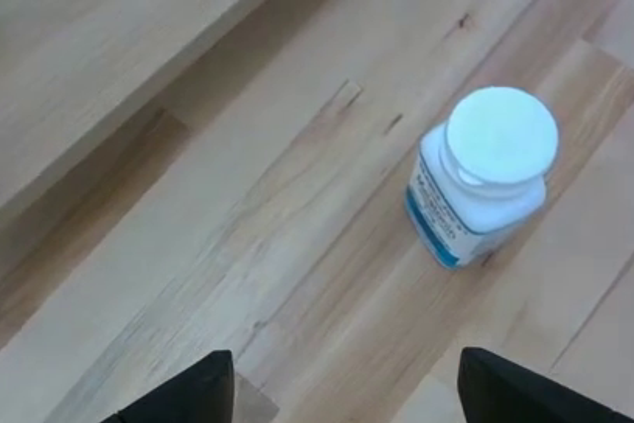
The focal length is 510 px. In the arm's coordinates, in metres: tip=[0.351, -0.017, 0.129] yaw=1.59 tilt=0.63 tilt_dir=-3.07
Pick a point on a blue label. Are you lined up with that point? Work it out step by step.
Blue label: pixel (437, 223)
Spot straight below the gripper: (333, 404)
Error right in the picture ≈ 0.046 m
Error up in the picture ≈ 0.077 m
Picture right, in the arm's axes = (cos(yaw), sin(yaw)) = (cos(1.59), sin(1.59)) = (-0.019, 1.000)
Picture up, in the arm's axes = (-sin(yaw), cos(yaw)) = (-1.000, -0.019)
Move = error right * picture right + error up * picture up = 0.046 * (-0.019, 1.000) + 0.077 * (-1.000, -0.019) = (-0.078, 0.045) m
New position = tip + move = (0.351, -0.017) + (-0.078, 0.045) = (0.273, 0.028) m
Length of the move = sqrt((-0.078)^2 + 0.045^2) = 0.090 m
Lined up (within 0.02 m)? 0.090 >= 0.02, so no
